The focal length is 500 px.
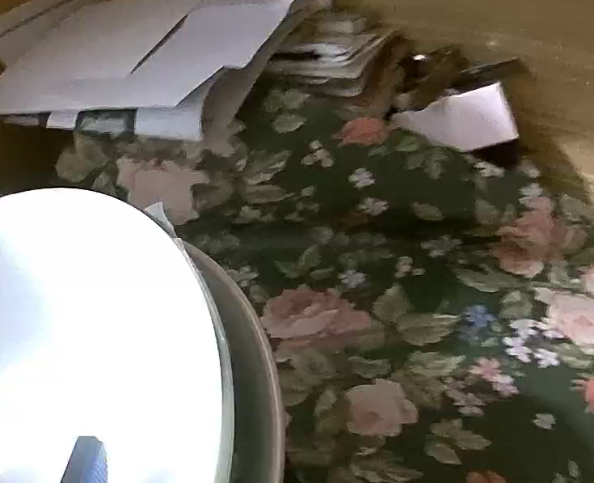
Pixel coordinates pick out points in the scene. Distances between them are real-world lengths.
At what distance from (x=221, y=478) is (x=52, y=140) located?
1.216ft

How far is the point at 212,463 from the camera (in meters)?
0.079

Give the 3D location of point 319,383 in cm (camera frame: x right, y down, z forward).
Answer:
(1.2, 6.8, 23.6)

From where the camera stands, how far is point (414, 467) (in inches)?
7.82

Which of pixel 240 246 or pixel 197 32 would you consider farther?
pixel 240 246

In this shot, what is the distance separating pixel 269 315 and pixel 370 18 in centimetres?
21.2

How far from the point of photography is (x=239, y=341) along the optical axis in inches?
4.26

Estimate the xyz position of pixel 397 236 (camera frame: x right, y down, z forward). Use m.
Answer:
(0.061, -0.004, 0.301)

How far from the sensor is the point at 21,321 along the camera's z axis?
144 millimetres

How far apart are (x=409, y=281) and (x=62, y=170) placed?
0.726 feet

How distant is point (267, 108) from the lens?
0.252 metres

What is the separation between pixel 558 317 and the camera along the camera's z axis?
0.827 feet

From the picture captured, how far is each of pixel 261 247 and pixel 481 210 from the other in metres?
0.135

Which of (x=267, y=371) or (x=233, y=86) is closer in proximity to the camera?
(x=267, y=371)

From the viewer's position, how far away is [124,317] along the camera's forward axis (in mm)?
131

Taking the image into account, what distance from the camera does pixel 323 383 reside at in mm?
236

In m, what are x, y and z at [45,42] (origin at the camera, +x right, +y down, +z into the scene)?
(-0.173, -0.156, 0.317)

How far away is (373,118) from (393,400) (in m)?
0.136

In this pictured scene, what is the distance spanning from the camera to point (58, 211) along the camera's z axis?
13.1 centimetres

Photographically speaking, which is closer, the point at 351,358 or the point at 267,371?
the point at 267,371

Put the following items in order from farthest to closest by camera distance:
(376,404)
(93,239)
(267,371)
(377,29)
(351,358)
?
(377,29)
(351,358)
(376,404)
(93,239)
(267,371)

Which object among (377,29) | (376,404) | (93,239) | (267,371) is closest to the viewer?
(267,371)

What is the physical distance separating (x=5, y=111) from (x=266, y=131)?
0.524 ft
